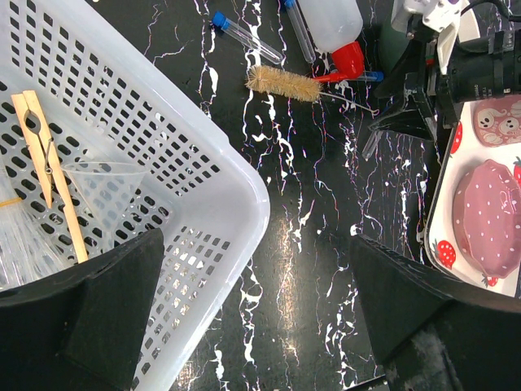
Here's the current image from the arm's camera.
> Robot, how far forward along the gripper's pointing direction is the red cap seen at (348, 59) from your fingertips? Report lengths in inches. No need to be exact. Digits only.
11
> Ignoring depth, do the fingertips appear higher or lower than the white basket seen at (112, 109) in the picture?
lower
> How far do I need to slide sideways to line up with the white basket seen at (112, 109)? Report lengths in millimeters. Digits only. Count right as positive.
-108
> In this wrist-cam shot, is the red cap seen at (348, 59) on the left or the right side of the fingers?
right
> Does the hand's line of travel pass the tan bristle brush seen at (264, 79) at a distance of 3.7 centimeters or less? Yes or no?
no
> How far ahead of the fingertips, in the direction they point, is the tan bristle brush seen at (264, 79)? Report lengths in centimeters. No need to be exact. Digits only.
24
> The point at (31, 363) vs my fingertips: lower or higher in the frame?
lower
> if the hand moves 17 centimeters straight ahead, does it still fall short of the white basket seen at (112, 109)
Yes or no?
no
